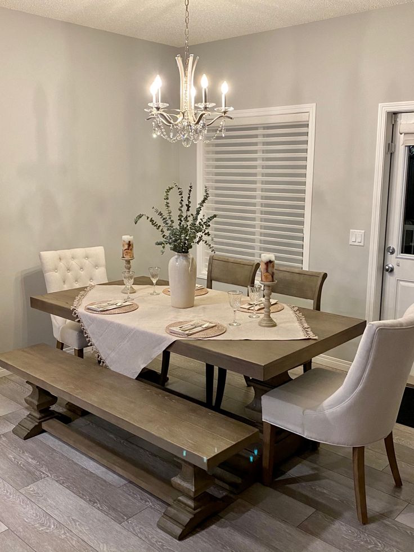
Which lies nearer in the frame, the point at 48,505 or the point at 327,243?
the point at 48,505

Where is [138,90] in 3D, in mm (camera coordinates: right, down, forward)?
(-630, -1697, 4891)

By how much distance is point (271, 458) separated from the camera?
8.89 feet

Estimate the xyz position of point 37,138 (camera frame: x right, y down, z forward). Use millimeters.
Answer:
(-1334, -1083, 4223)

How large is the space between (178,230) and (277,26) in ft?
7.28

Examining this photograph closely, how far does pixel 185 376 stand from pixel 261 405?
1383 mm

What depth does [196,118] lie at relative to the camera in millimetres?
3469

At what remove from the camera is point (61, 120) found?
4.35 metres

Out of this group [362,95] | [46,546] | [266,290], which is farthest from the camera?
[362,95]

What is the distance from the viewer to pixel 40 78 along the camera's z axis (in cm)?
416

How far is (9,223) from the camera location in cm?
413

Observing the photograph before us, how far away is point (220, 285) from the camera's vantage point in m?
5.18

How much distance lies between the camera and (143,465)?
115 inches

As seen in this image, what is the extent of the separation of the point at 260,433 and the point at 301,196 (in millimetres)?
2218

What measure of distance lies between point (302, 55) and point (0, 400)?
3.47 metres

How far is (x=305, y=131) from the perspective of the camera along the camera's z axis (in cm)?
436

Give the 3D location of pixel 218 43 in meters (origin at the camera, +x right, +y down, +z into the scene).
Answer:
(0.10, -2.08, 4.79)

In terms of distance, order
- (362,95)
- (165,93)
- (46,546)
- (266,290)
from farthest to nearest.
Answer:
(165,93)
(362,95)
(266,290)
(46,546)

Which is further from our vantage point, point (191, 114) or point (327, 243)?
point (327, 243)

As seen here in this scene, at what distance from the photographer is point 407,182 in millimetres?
3939

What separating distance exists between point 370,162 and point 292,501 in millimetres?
2519

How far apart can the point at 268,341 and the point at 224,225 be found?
256cm

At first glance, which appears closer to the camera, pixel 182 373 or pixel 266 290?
pixel 266 290
